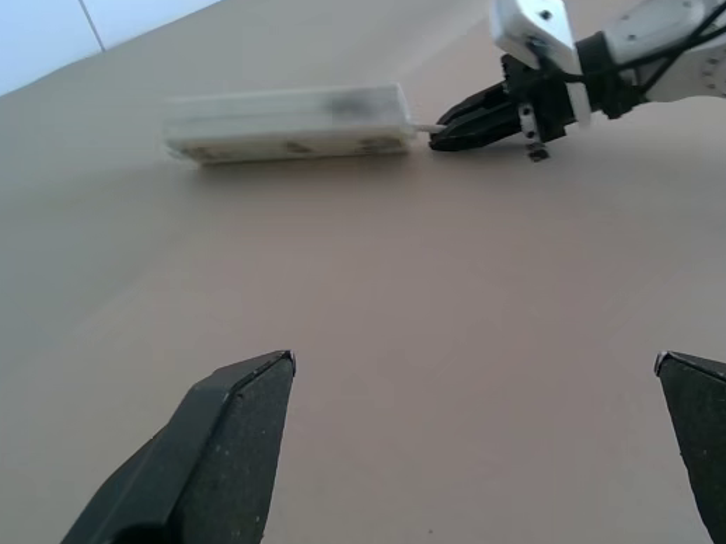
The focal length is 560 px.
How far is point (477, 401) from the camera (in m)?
0.268
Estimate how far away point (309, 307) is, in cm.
32.6
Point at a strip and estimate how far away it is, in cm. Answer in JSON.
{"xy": [289, 124], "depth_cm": 41.3}
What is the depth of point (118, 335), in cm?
32.5
